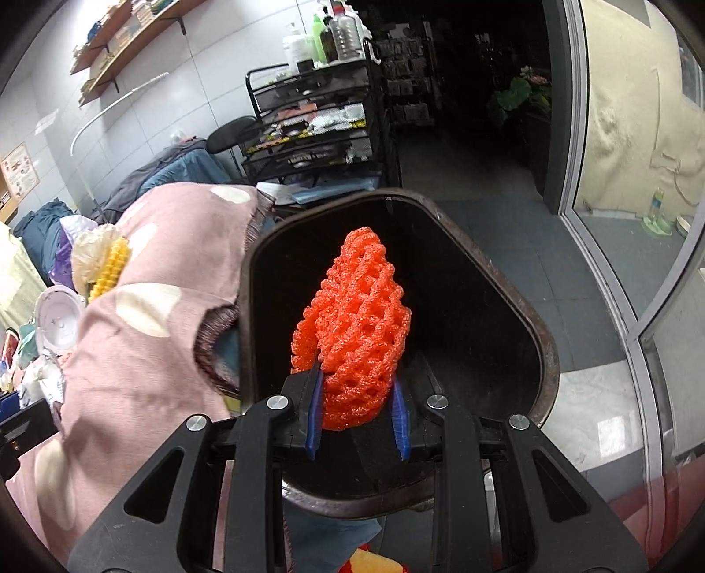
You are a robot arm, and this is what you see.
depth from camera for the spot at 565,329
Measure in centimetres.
75.9 centimetres
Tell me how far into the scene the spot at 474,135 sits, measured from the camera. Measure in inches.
90.4 inches
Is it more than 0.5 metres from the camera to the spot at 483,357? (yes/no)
No
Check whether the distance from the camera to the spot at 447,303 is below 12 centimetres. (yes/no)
No
